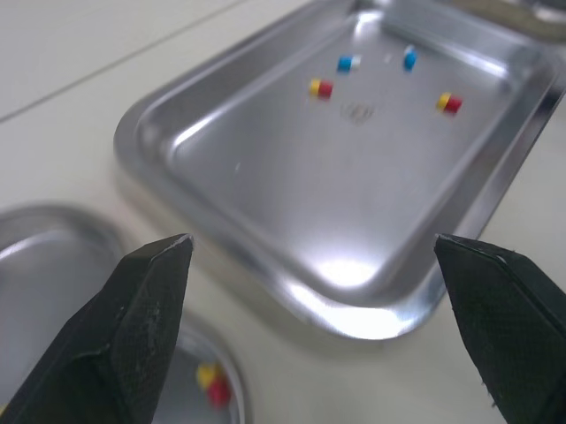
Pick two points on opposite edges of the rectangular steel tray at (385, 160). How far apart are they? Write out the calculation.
Actual size ≈ 20.0 cm
Edge pixels: (215, 58), (487, 221)
Size in the image = √((487 - 215)² + (221 - 58)²) = 317 px
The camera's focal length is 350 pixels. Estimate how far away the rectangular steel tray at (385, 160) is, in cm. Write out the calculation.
Distance = focal length × actual size / size in the image = 350 × 20.0 / 317 = 22.1 cm
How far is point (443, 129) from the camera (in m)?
0.250
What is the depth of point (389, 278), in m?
0.179
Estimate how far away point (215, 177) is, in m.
0.214
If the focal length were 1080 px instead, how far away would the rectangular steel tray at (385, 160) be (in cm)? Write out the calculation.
Distance = focal length × actual size / size in the image = 1080 × 20.0 / 317 = 68.1 cm
